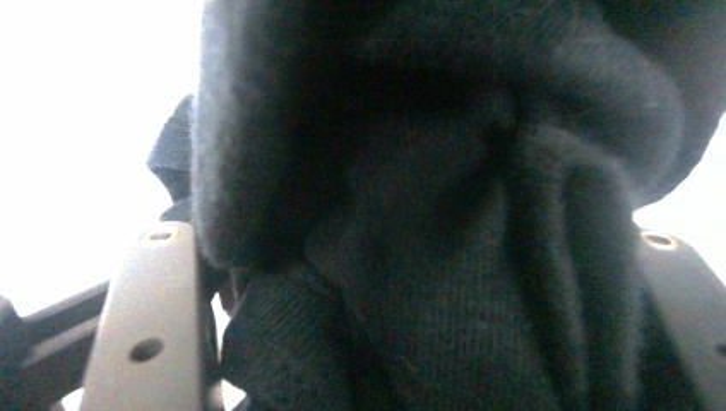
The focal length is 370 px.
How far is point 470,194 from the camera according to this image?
2.40 inches

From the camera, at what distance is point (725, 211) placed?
1.295 ft
